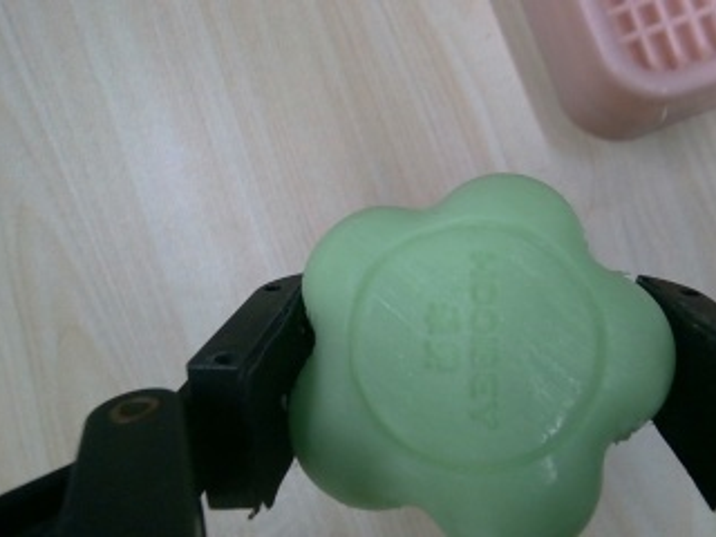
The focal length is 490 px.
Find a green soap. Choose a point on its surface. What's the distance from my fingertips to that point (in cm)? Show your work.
Where the fingertips would meet: at (462, 296), depth: about 11.2 cm
Green soap: at (493, 363), depth: about 6.9 cm
Ahead = object depth - fingertip depth = 6.9 - 11.2 = -4.3 cm
Right of the fingertips: about 0.1 cm
Down from the fingertips: about 0.7 cm
Total distance = sqrt(ahead^2 + right^2 + down^2) = sqrt((-4.3)^2 + 0.1^2 + 0.7^2) = 4.4 cm
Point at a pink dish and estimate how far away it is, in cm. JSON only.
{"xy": [674, 50], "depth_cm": 15.4}
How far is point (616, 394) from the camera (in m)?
0.069
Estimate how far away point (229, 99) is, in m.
0.169
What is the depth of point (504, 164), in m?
0.169
